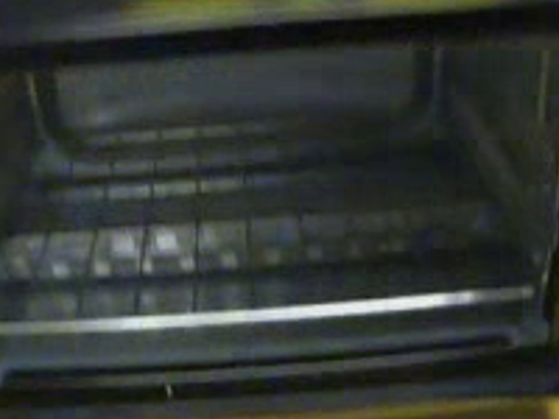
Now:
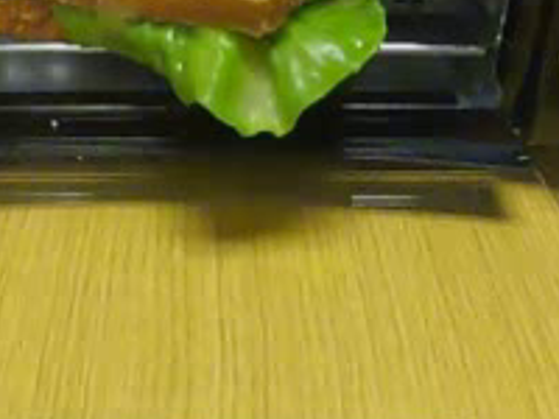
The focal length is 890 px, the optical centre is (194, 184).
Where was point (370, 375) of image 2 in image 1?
out of view
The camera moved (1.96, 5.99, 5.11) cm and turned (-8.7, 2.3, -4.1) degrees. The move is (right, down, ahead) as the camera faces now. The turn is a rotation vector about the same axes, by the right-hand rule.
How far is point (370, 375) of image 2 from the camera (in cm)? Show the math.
Same point in image 1: out of view, so can't triangulate
Depth by eye ≈ 24.1 cm
